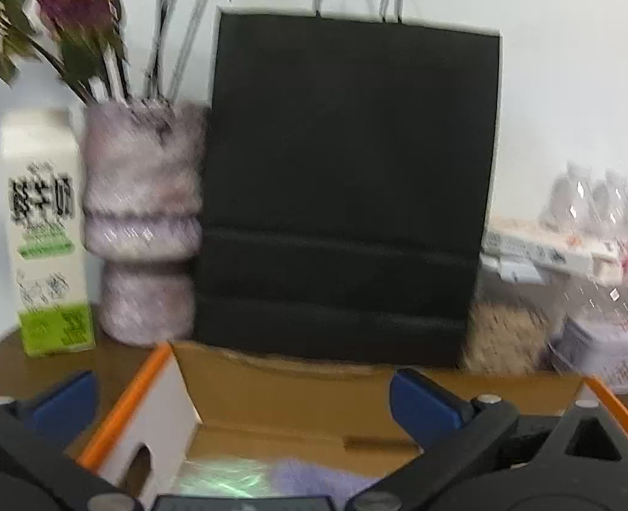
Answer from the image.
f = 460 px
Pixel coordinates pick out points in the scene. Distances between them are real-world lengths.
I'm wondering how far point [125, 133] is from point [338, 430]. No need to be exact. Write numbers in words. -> Three hundred two millimetres.
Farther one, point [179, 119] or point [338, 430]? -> Point [179, 119].
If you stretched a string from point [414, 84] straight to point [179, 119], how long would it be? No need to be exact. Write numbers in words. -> Two hundred six millimetres.
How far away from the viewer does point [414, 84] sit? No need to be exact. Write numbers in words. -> Three hundred sixty-one millimetres.
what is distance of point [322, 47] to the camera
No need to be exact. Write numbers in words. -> Three hundred sixty-one millimetres.
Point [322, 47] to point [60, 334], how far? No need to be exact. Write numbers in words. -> Three hundred sixty-three millimetres.
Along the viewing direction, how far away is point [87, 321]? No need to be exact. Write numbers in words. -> Four hundred three millimetres.
